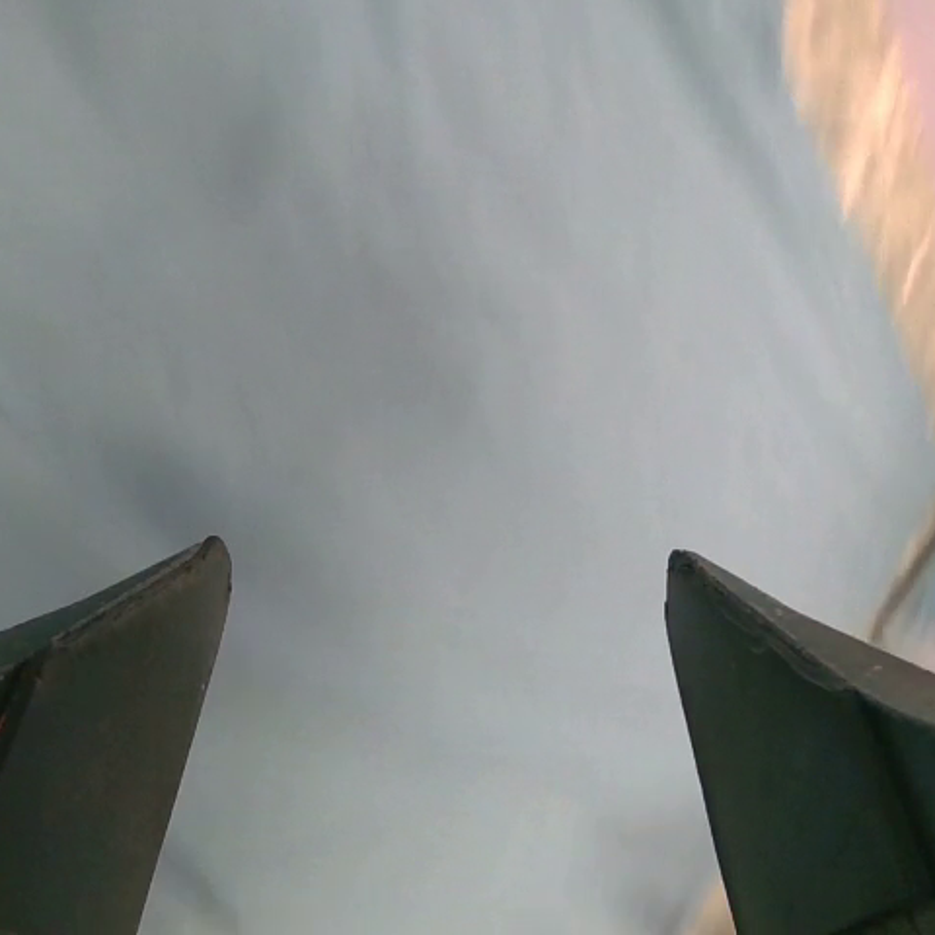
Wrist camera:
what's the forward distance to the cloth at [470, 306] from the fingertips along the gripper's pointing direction 0.169m
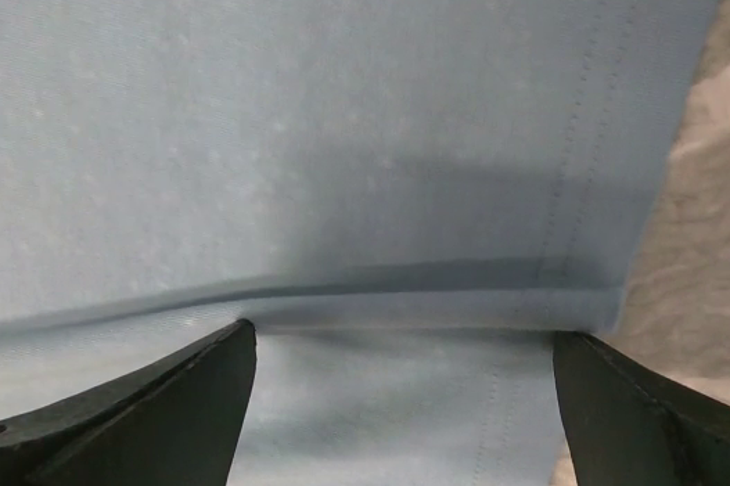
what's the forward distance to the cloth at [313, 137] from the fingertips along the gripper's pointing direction 0.030m
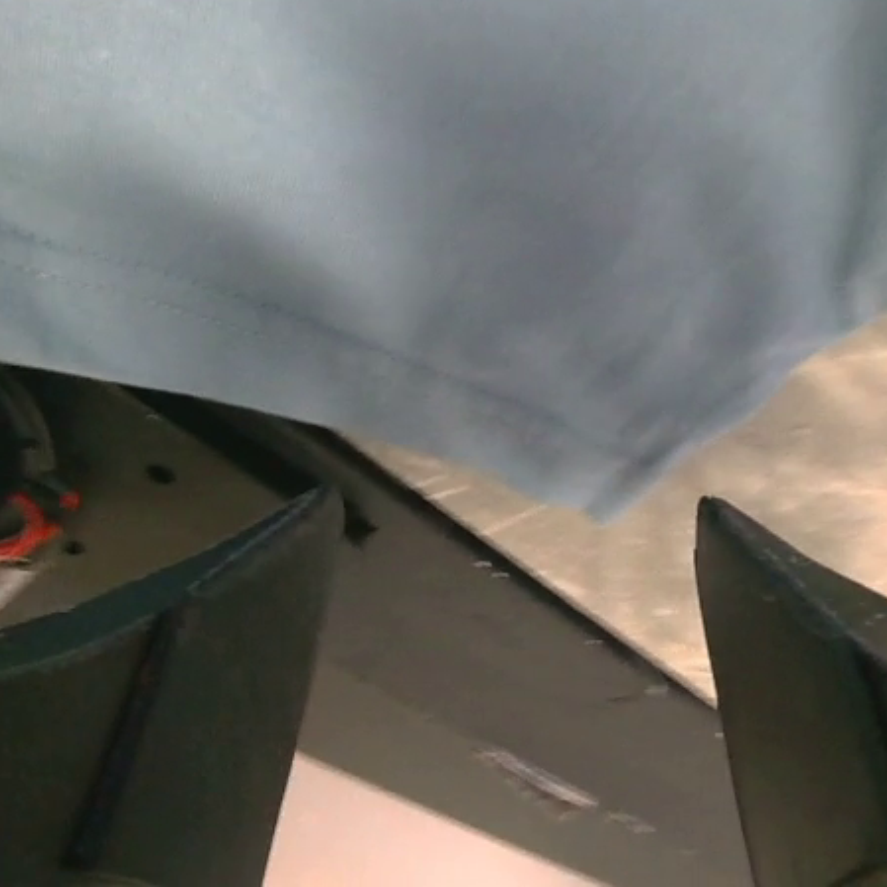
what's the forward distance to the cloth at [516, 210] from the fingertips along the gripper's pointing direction 0.036m
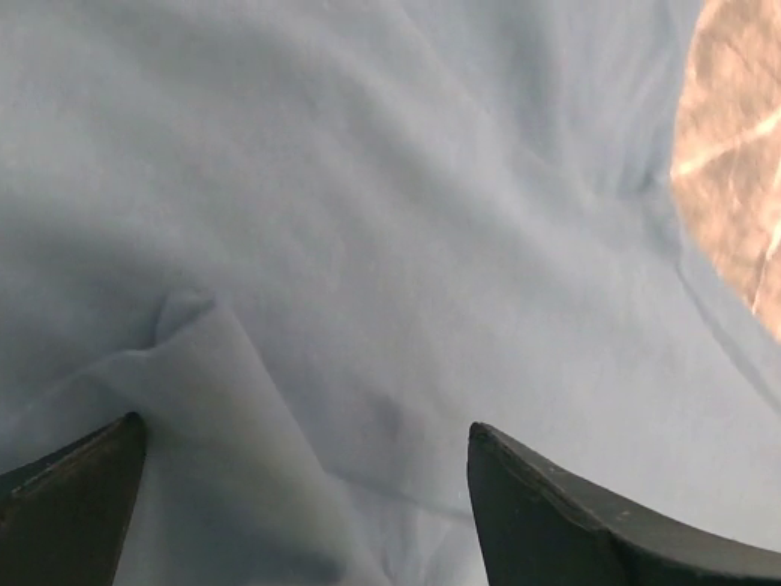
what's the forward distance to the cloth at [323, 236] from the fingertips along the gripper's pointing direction 0.057m
